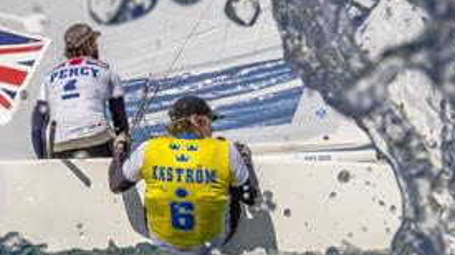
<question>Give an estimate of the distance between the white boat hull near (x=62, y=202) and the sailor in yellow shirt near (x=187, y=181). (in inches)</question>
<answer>Close to 38in.</answer>
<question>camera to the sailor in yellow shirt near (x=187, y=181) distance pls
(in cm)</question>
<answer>Approximately 403cm.</answer>
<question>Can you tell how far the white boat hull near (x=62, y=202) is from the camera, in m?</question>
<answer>Looks like 4.63m.</answer>
